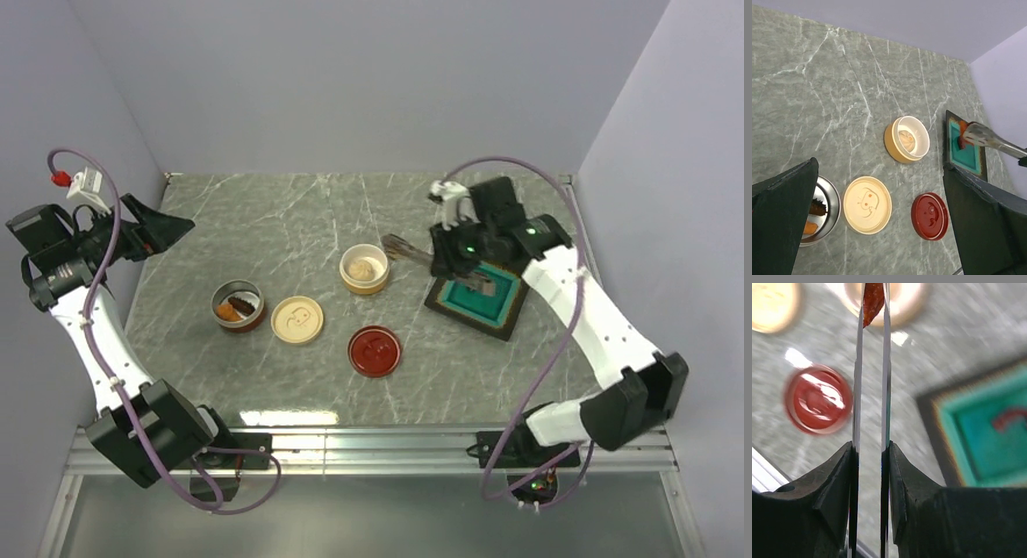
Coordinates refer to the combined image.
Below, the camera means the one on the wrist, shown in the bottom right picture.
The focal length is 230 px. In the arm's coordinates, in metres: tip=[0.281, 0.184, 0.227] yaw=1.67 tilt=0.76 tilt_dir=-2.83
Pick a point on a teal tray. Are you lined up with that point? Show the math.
Teal tray: at (978, 455)
Spot straight below the gripper: (903, 412)
Gap right in the image ~ 0.114 m
Gap up in the image ~ -0.061 m
Image right, in the arm's axes = (cos(yaw), sin(yaw)) = (cos(1.67), sin(1.67)) = (-0.099, 0.995)
Image up, in the arm's axes = (-sin(yaw), cos(yaw)) = (-0.995, -0.099)
Move = gap right * image right + gap up * image up = 0.114 * (-0.099, 0.995) + (-0.061) * (-0.995, -0.099) = (0.049, 0.119) m
New position = tip + move = (0.281, 0.184) + (0.049, 0.119) = (0.330, 0.303) m
Distance to move = sqrt(0.049**2 + 0.119**2) = 0.129 m
Lined up (within 0.02 m)? 0.129 >= 0.02, so no
